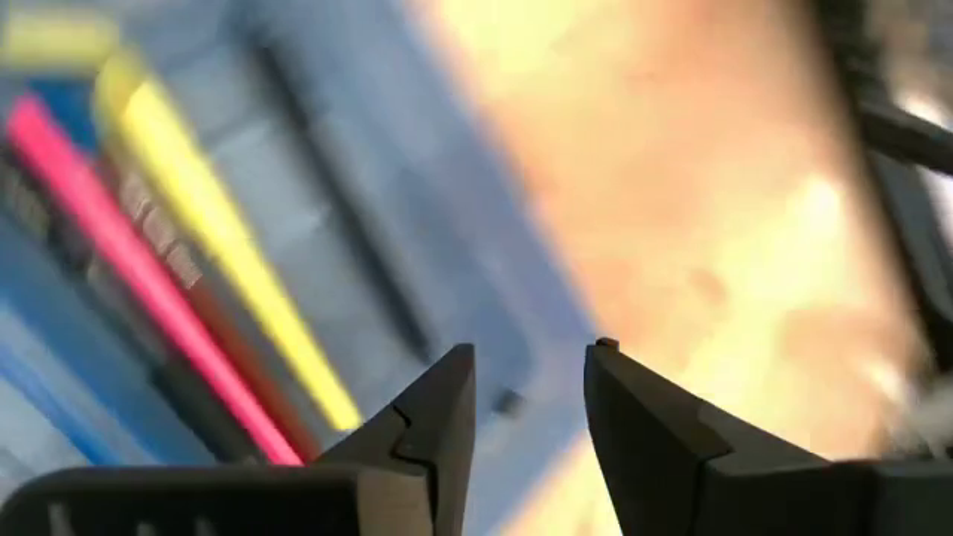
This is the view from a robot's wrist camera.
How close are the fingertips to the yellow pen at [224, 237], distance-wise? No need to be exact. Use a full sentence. Measured from the fingertips, the yellow pen at [224, 237] is 10 centimeters away.
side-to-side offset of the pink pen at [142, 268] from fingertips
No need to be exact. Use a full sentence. The off-center distance of the pink pen at [142, 268] from the gripper centerline is 11 centimeters to the left.
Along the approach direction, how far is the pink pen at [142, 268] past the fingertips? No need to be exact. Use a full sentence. Depth-wise, along the approach, the pink pen at [142, 268] lies in front of the fingers by 3 centimeters.
